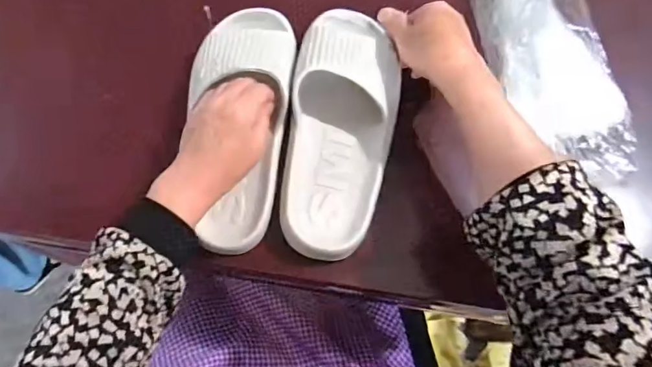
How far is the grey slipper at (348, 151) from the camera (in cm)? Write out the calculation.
Edges: (359, 12), (318, 260)
Actual size parallel to the image plane ≈ 24.8 cm
Size in pixels = √((359 - 318)² + (260 - 12)²) = 251 px
Focal length ≈ 460 px
Distance = focal length × actual size / size in pixels = 460 × 24.8 / 251 = 45.5 cm
